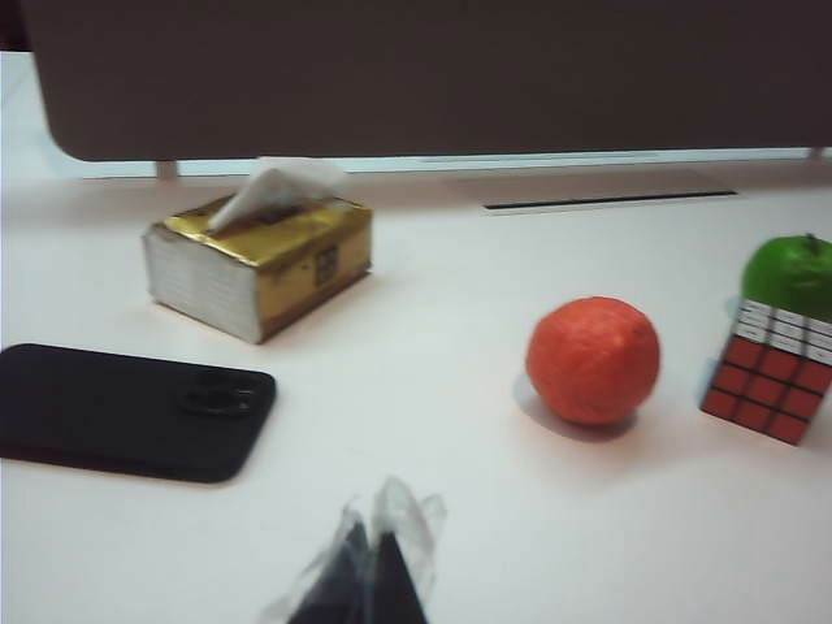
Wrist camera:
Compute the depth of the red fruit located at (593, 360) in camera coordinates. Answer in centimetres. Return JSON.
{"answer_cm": 30.9}
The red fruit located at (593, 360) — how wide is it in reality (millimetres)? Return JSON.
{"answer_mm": 72}
